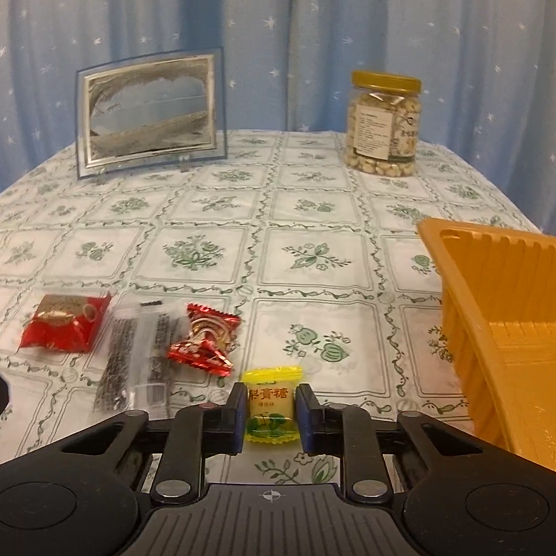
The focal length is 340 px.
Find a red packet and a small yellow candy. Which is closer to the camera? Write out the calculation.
Red packet: at (62, 322), depth ≈ 18.3 cm
Small yellow candy: at (272, 404), depth ≈ 13.7 cm
Comparison: 13.7 < 18.3
Answer: small yellow candy
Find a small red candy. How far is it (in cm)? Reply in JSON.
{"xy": [205, 339], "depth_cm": 18.1}
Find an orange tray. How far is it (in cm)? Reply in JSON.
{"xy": [510, 314], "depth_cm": 20.3}
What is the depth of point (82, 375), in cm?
18.3
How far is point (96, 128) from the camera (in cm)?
37.9
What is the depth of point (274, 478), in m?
0.14
